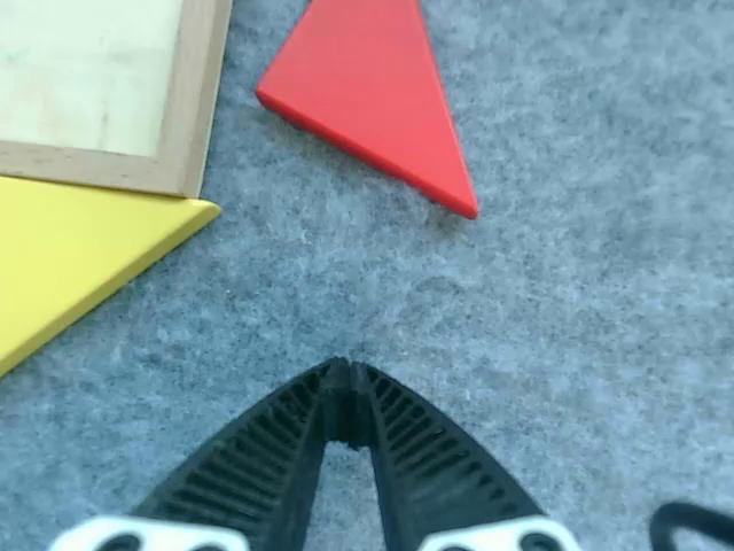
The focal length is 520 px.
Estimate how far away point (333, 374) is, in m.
0.114
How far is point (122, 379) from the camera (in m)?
0.136
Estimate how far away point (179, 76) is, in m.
0.137
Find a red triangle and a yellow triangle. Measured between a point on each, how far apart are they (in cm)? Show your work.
Red triangle: at (367, 96), depth ≈ 13.5 cm
Yellow triangle: at (69, 270), depth ≈ 13.2 cm
Difference across the image ≈ 8.8 cm
Depth difference = 13.5 − 13.2 = 0.3 cm
Straight-line distance = √(difference across the image² + depth difference²) = √(8.8² + 0.3²) = 8.8 cm
